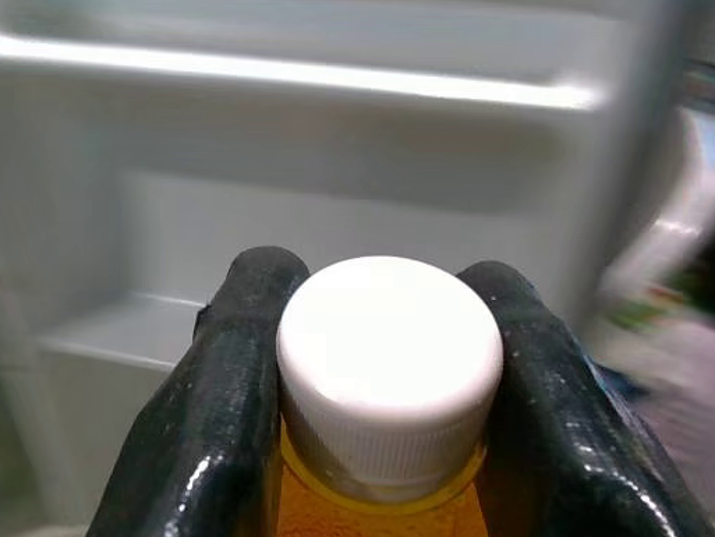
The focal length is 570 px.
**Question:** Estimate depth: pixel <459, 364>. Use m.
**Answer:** 0.066

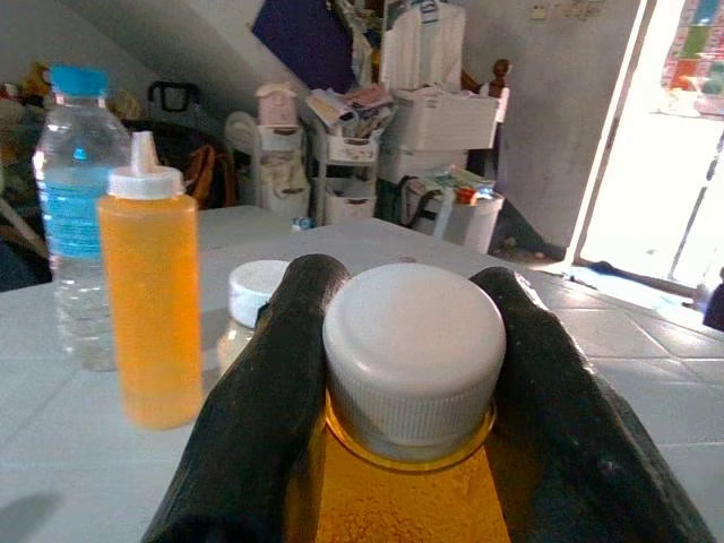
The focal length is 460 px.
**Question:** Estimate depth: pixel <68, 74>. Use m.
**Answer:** 0.291

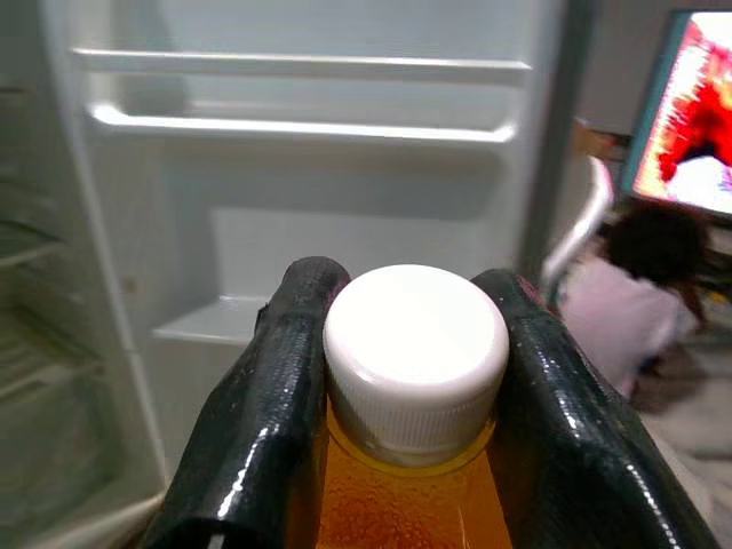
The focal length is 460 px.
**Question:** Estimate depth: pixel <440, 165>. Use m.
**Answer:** 0.389

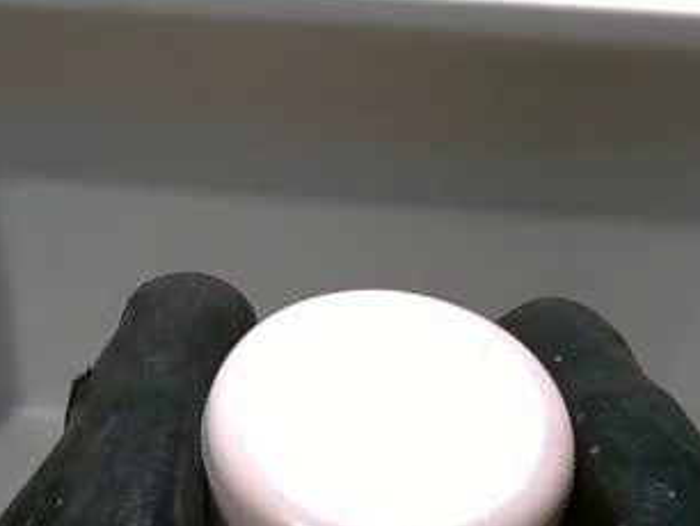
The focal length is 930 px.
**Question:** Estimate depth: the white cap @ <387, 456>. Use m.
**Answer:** 0.065

